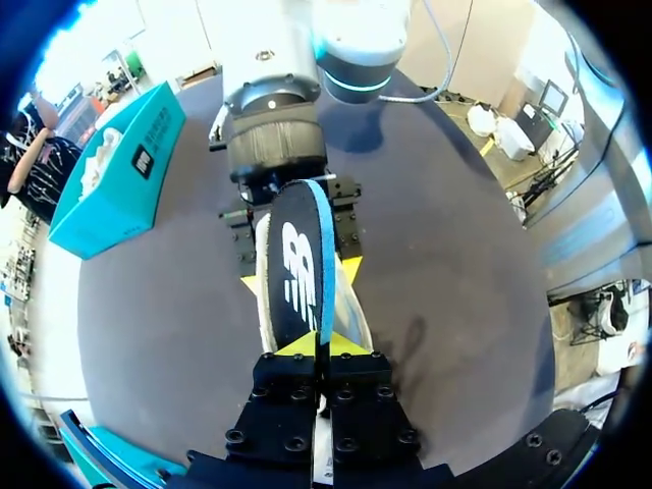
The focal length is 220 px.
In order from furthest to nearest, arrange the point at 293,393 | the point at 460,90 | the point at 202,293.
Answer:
1. the point at 460,90
2. the point at 202,293
3. the point at 293,393

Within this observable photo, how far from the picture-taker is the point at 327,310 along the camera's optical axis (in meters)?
0.10

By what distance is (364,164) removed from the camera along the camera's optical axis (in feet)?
1.02

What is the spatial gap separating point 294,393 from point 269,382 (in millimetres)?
12

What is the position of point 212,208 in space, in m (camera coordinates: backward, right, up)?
(-0.295, -0.171, 0.063)

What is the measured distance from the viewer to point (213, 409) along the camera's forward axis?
0.19 meters

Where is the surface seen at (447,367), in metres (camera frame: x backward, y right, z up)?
(-0.201, 0.150, -0.143)

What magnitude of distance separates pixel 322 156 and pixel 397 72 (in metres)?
0.63

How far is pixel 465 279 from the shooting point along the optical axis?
240 millimetres

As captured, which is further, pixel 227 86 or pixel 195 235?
pixel 195 235

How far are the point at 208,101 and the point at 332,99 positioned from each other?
1.199ft

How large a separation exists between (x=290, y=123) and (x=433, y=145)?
33.9 cm

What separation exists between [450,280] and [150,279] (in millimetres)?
436

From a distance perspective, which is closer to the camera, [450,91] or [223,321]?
[223,321]

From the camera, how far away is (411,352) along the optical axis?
0.21m

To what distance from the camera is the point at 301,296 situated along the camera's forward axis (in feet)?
0.39

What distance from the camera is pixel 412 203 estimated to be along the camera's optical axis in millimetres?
284

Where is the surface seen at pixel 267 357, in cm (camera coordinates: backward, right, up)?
(-8.5, -2.5, -4.8)

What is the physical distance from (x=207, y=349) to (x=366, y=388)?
234 mm

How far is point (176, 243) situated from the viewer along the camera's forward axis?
0.905 ft

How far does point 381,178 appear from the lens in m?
0.30

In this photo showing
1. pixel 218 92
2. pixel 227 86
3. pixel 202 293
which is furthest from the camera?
pixel 218 92
